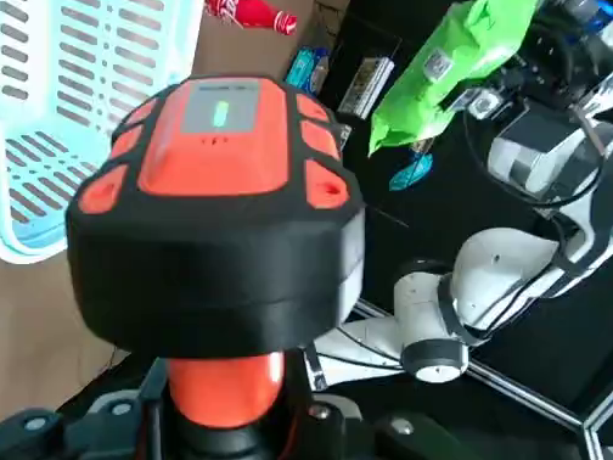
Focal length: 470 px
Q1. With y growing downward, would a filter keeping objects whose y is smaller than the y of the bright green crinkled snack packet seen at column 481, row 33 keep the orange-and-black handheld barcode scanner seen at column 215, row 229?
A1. no

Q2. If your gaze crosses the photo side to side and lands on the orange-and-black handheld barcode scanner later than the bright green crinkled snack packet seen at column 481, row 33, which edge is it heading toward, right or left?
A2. left

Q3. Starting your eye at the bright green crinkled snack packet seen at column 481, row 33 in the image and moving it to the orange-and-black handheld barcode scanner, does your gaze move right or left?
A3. left

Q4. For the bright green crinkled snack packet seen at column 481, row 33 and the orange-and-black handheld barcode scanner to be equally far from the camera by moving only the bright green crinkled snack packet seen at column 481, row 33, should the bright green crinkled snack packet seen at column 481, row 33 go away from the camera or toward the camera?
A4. toward the camera

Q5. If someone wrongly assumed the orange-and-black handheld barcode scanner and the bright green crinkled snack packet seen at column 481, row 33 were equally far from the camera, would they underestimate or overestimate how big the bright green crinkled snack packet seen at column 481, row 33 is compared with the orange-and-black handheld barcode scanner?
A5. underestimate

